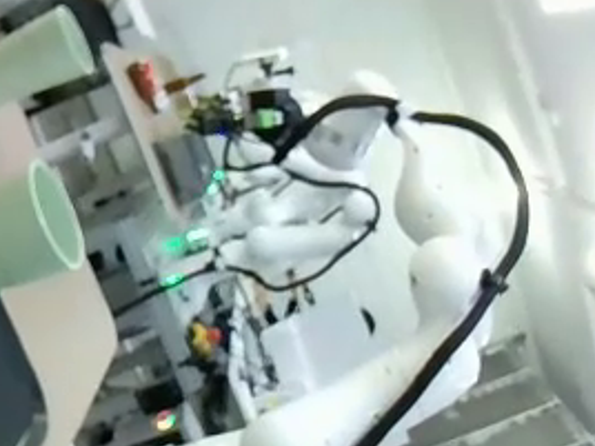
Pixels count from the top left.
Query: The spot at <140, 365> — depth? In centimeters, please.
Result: 270.6 centimeters.
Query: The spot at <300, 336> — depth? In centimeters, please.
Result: 317.0 centimeters.
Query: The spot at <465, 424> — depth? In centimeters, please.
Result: 532.3 centimeters.
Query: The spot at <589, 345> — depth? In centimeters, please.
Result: 480.4 centimeters.
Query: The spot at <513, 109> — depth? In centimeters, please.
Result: 475.2 centimeters.
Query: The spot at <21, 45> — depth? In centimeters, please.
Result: 87.6 centimeters.
